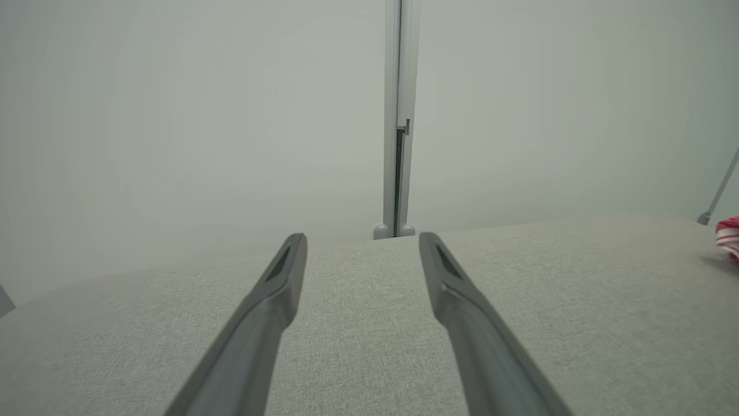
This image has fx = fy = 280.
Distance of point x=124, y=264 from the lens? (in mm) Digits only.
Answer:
671
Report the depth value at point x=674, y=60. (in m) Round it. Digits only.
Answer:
0.67
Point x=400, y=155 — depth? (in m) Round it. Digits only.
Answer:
0.69
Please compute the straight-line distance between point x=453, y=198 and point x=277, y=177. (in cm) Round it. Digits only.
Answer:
45
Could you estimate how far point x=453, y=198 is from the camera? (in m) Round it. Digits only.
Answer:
0.75
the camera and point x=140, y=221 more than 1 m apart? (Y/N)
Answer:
N
